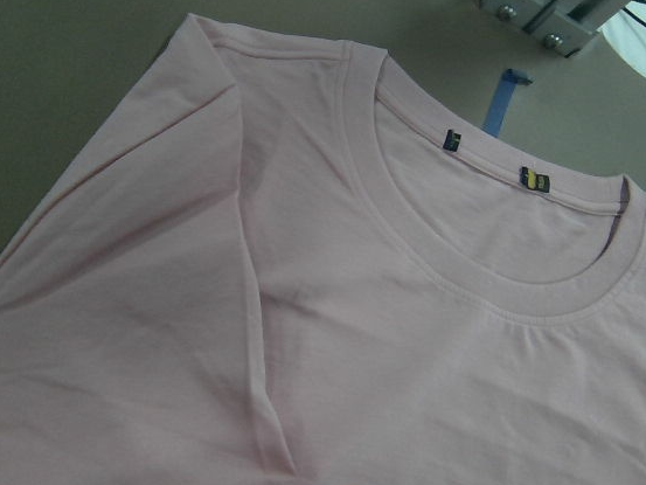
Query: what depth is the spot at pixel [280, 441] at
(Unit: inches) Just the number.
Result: 8.4
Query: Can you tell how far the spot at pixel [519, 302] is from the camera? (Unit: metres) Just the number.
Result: 0.270
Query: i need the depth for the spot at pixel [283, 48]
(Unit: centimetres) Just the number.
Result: 27.0
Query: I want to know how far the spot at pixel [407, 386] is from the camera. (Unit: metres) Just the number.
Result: 0.238
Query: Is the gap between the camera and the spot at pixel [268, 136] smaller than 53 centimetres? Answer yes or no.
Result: Yes
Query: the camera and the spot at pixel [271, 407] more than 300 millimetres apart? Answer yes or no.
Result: No
